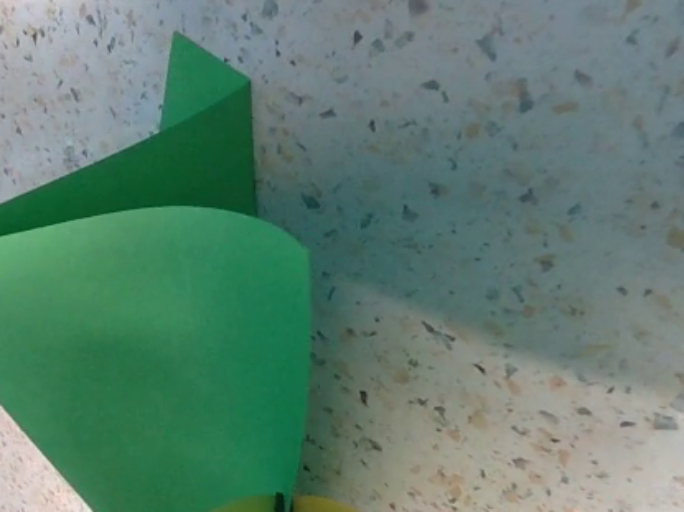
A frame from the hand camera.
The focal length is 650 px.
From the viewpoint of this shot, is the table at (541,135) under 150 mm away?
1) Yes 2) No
1

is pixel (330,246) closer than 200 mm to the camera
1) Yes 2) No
1

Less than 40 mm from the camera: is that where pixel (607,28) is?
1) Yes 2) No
2

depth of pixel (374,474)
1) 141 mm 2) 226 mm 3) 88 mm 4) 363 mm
1

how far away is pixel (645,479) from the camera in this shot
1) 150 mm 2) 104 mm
2

